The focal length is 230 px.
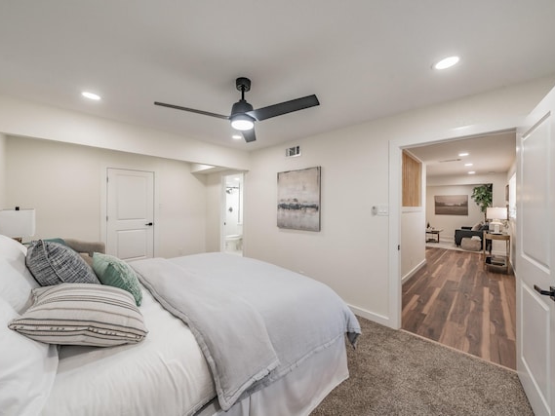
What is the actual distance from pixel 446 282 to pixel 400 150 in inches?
122

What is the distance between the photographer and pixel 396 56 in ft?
5.51

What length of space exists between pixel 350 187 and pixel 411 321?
177 cm

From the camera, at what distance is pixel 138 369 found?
0.93 meters

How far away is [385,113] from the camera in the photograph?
2693 millimetres

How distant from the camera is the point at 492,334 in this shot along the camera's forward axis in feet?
8.59

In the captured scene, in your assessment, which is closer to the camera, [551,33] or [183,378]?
[183,378]

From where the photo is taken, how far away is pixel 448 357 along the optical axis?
86.1 inches

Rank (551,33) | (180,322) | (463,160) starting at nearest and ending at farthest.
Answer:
(180,322) → (551,33) → (463,160)

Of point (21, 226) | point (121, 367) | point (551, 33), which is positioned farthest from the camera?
point (21, 226)

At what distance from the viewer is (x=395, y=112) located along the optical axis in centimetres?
267

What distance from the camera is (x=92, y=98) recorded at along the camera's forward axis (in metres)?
2.26

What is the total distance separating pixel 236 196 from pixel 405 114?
5.17 metres

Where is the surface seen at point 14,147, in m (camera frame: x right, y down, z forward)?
(-3.76, -0.86, 3.18)

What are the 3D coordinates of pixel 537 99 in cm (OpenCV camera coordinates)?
(209, -87, 198)

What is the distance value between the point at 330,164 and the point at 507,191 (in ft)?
20.6

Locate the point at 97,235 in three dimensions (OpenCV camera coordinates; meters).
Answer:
(-3.15, 0.48, 3.94)

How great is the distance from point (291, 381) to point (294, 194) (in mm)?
2586

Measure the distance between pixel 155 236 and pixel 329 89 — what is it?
419cm

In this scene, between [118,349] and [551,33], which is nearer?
[118,349]

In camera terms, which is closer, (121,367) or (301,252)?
(121,367)

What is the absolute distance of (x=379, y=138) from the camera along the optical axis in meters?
2.84

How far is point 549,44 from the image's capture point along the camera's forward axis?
158cm
